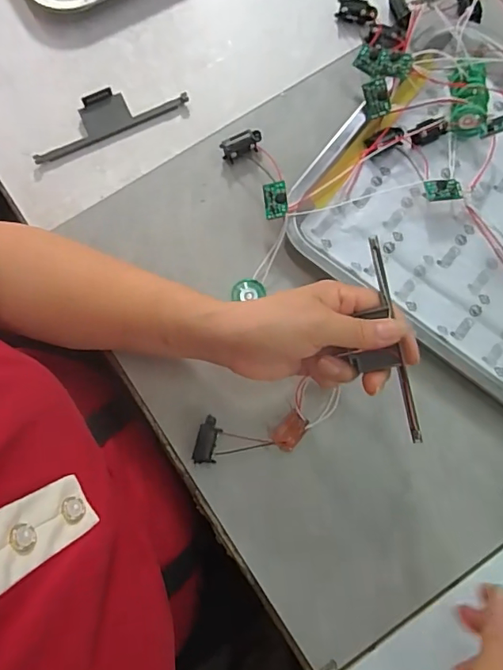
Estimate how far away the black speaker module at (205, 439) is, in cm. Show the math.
Edge pixels: (212, 415), (201, 464)
Real size ≈ 3.7 cm
Apparent size = √((212 - 201)² + (464 - 415)²) = 50 px
Focal length ≈ 510 px
Distance from the camera = focal length · real size / apparent size = 510 · 3.7 / 50 = 37.7 cm
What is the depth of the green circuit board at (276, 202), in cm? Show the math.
Edge pixels: (273, 180), (277, 219)
Real size ≈ 3.0 cm
Apparent size = √((277 - 273)² + (219 - 180)²) = 39 px
Distance from the camera = focal length · real size / apparent size = 510 · 3.0 / 39 = 39.2 cm
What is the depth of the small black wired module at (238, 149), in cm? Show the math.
Edge pixels: (222, 155), (261, 134)
Real size ≈ 3.8 cm
Apparent size = √((261 - 222)² + (155 - 134)²) = 44 px
Distance from the camera = focal length · real size / apparent size = 510 · 3.8 / 44 = 44.0 cm
